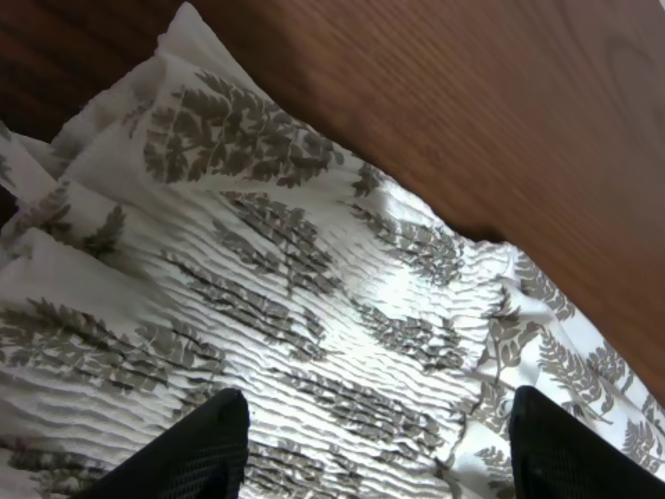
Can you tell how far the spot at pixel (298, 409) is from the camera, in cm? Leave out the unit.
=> 16.9
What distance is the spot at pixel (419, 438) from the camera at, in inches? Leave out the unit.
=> 8.0
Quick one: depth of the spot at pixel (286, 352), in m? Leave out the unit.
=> 0.165
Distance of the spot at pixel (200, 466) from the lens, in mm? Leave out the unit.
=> 73
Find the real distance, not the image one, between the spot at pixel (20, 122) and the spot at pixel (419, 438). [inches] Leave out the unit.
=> 7.5
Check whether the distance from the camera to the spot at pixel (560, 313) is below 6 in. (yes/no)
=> No.
